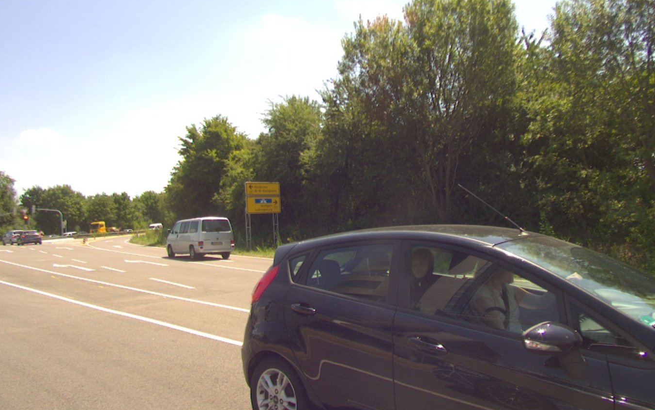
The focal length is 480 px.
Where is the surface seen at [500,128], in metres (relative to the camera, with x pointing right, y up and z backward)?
(8.34, 3.58, -23.32)

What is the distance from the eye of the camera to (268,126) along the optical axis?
35.0m

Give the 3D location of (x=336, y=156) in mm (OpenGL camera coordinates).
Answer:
(442, 2308, -23806)

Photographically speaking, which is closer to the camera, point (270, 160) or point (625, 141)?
point (625, 141)

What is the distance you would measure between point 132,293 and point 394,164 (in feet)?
51.8

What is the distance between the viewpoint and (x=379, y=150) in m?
24.3

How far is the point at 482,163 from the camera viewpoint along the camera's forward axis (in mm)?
22330

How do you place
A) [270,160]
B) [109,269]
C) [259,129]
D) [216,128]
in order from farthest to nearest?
1. [216,128]
2. [259,129]
3. [270,160]
4. [109,269]

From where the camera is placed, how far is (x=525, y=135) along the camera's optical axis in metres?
19.8

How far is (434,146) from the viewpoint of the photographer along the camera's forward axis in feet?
73.8

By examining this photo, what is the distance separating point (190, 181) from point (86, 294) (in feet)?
117

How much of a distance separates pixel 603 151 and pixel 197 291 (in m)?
16.9

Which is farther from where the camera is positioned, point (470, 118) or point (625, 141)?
point (470, 118)

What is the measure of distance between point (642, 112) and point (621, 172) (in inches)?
85.6

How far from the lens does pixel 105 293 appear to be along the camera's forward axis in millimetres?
10918

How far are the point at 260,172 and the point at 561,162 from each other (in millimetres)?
21533

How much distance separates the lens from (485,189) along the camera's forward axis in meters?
20.8

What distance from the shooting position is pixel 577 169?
17.2 metres

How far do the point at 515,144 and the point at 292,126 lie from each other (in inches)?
574

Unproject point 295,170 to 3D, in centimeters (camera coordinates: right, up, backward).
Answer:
(-208, 217, -3154)

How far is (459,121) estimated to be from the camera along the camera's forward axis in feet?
73.2

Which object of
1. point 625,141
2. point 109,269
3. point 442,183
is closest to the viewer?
point 625,141

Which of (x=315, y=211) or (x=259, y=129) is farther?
(x=259, y=129)
